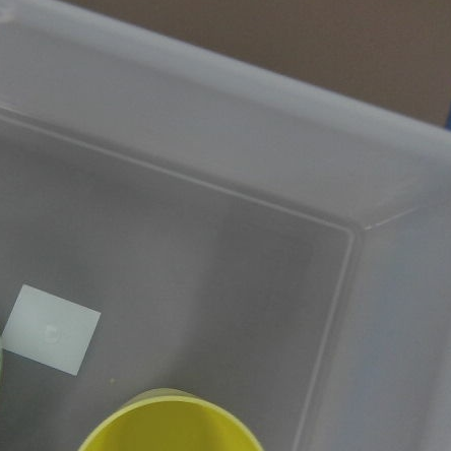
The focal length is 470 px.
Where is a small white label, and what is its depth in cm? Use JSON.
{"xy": [50, 330], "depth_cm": 25.2}
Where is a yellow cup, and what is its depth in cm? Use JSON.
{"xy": [170, 437], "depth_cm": 24.5}
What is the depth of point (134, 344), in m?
0.254
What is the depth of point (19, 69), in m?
0.219
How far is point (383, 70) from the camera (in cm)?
28.5
